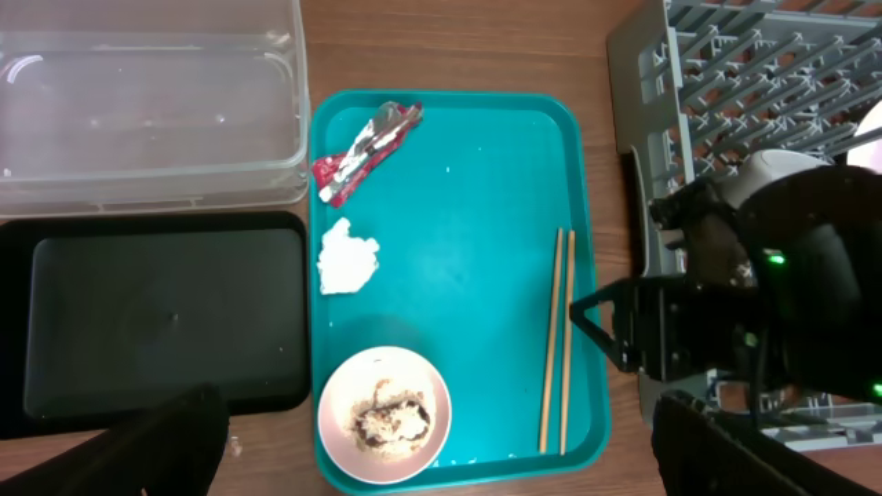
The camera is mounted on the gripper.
Q1. Sideways, where's the black tray located at (152,324) compared to the fingertips?
A1. 27.9 centimetres to the left.

Q2. What lateral and vertical jog brings the TCP onto the line toward the bowl located at (383,412)?
A2. 5.5 centimetres to the left and 25.2 centimetres down.

Q3. What's the remaining forward stroke to the bowl located at (383,412)?
A3. 24.0 centimetres.

Q4. How far away does the black tray located at (152,324) sit from the point where this was shot?
A4. 42.8 centimetres.

